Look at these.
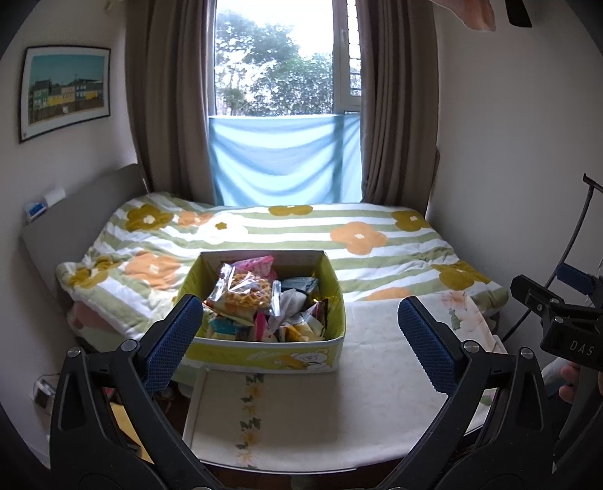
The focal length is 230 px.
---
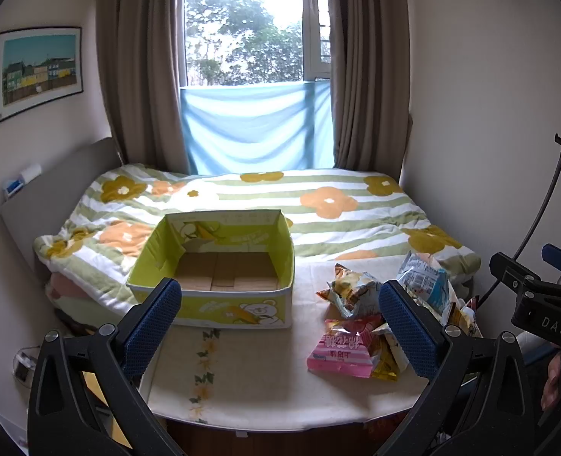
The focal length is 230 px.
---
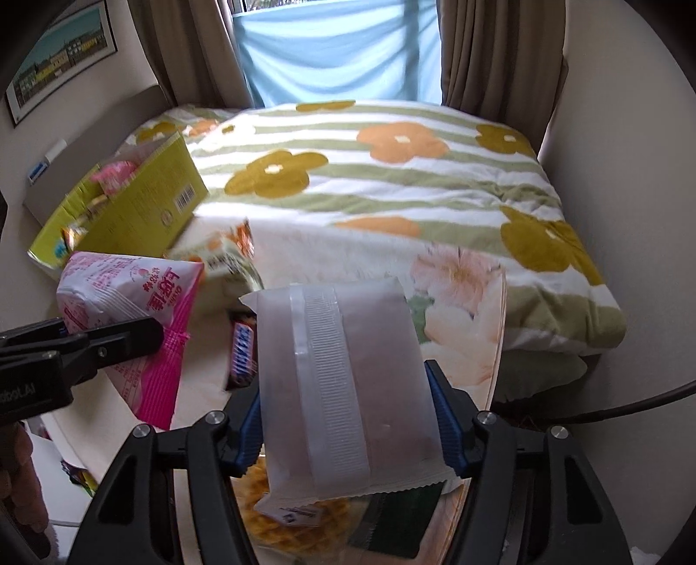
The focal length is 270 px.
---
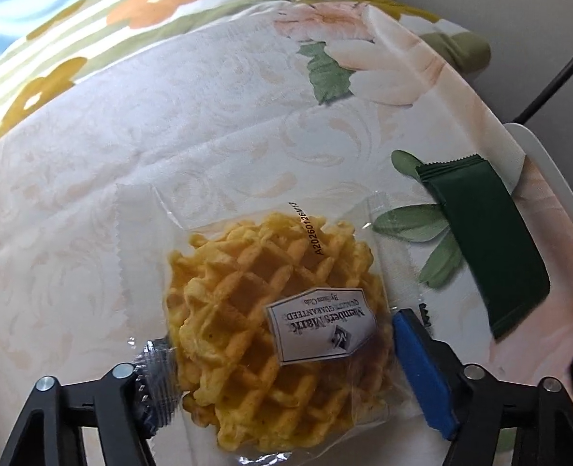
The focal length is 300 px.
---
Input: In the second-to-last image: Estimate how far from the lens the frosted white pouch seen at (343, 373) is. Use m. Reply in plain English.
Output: The camera's distance to the frosted white pouch seen at (343, 373) comes out to 0.08 m.
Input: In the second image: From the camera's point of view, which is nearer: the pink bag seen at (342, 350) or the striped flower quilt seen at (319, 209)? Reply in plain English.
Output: Comparing how far the pink bag seen at (342, 350) and the striped flower quilt seen at (319, 209) are from the camera, the nearer is the pink bag.
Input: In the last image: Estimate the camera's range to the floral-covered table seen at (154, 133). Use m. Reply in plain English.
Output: The floral-covered table seen at (154, 133) lies at roughly 0.16 m from the camera.
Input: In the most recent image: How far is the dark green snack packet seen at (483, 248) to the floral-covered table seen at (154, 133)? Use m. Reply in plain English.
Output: A straight line from the dark green snack packet seen at (483, 248) to the floral-covered table seen at (154, 133) would be 0.19 m long.
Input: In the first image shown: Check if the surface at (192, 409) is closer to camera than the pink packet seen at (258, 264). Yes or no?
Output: yes
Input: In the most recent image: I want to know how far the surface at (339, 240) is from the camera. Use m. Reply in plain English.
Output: The z-distance from the camera to the surface at (339, 240) is 0.10 m.
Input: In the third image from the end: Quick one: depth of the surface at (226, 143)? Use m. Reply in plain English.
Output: The camera's distance to the surface at (226, 143) comes out to 1.60 m.
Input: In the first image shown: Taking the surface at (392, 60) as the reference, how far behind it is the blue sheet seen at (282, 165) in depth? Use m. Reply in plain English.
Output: The distance from the camera to the blue sheet seen at (282, 165) exceeds that to the surface at (392, 60) by 0.55 m.
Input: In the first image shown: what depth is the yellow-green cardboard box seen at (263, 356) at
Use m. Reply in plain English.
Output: From the look of it, the yellow-green cardboard box seen at (263, 356) is 0.33 m from the camera.
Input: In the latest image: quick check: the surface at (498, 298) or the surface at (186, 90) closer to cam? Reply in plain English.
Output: Depth-wise, of the surface at (498, 298) and the surface at (186, 90), the nearer is the surface at (498, 298).
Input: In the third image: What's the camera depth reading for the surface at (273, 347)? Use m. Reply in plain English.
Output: The surface at (273, 347) sits 0.09 m from the camera.
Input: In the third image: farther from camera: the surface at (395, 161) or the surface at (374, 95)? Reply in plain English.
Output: Of the surface at (395, 161) and the surface at (374, 95), the more distant from the viewpoint is the surface at (374, 95).
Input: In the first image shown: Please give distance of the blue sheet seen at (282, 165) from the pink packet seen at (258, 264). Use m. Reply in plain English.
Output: As the crow flies, the blue sheet seen at (282, 165) to the pink packet seen at (258, 264) is 1.26 m.
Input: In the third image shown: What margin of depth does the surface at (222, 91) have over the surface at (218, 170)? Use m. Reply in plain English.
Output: Relative to the camera, the surface at (222, 91) is deeper than the surface at (218, 170) by 0.34 m.
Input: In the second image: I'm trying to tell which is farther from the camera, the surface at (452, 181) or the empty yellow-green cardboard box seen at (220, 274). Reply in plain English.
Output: Measured from the camera, the farther of the surface at (452, 181) and the empty yellow-green cardboard box seen at (220, 274) is the surface at (452, 181).
